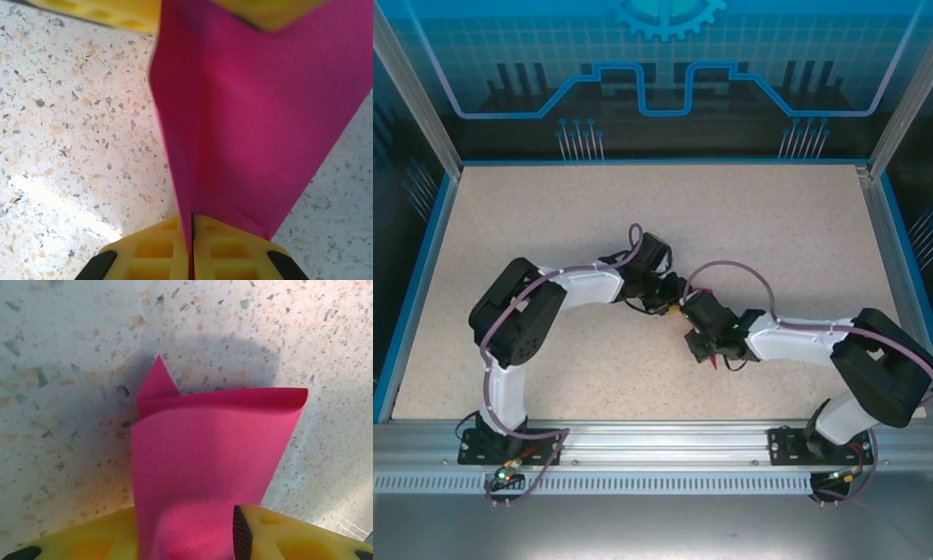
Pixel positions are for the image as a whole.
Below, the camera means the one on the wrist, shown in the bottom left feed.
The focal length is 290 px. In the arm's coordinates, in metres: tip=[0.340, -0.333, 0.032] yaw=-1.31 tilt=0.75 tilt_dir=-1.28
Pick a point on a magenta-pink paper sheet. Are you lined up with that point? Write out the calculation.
Magenta-pink paper sheet: pixel (201, 455)
Going straight down, the gripper lands at: (187, 508)
Error right in the picture ≈ 0.006 m
Error up in the picture ≈ 0.019 m
Picture right, in the arm's axes = (cos(yaw), sin(yaw)) = (cos(-1.31), sin(-1.31)) = (0.258, -0.966)
Picture up, in the arm's axes = (-sin(yaw), cos(yaw)) = (0.966, 0.258)
Move = error right · picture right + error up · picture up = 0.006 · (0.258, -0.966) + 0.019 · (0.966, 0.258) = (0.020, -0.001) m
Goal = tip + move = (0.340, -0.333) + (0.020, -0.001) = (0.360, -0.334) m
Length of the move = √(0.020² + (-0.001)²) = 0.02002 m
Lined up (within 0.02 m)? 0.02002 ≥ 0.02, so no
